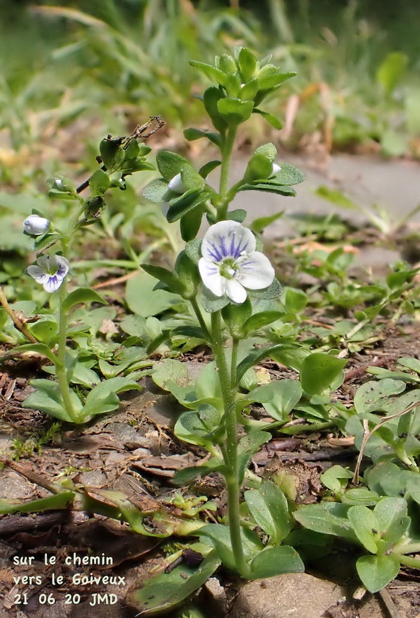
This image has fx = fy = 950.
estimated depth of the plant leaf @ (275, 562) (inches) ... 3.7
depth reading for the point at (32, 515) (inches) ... 4.0
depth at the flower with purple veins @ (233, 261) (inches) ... 3.5
